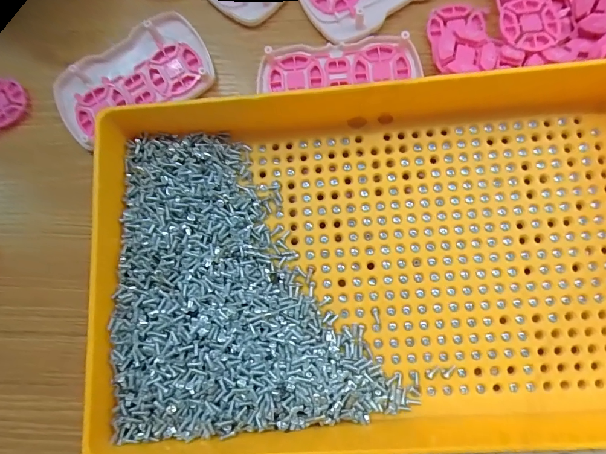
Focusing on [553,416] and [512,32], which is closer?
[553,416]

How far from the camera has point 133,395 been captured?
15.3 centimetres

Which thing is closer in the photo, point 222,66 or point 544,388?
point 544,388

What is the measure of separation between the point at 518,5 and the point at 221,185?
18.1cm

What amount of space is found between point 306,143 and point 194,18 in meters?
0.110

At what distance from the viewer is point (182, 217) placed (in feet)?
0.557

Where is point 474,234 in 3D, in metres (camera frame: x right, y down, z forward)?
(0.080, 0.004, 0.169)

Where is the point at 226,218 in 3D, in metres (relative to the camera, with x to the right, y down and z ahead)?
(-0.036, -0.004, 0.171)

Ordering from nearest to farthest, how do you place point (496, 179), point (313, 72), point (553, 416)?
point (553, 416) < point (496, 179) < point (313, 72)

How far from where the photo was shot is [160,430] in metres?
0.150

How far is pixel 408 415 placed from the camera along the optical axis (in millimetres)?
156

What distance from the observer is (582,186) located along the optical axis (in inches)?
6.63

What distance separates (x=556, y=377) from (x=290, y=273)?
0.124m

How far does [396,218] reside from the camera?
0.172m

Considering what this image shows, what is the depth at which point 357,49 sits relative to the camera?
0.197 meters

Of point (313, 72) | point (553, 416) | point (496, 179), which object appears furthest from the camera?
point (313, 72)

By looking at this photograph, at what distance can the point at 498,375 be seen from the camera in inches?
6.20

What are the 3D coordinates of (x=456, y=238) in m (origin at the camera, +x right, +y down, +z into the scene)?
(0.072, 0.006, 0.169)

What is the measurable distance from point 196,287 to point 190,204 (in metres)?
0.038

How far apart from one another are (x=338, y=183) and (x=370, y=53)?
0.078 metres

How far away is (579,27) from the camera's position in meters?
0.187

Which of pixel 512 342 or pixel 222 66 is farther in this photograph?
pixel 222 66

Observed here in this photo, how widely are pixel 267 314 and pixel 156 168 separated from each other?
8.9 centimetres
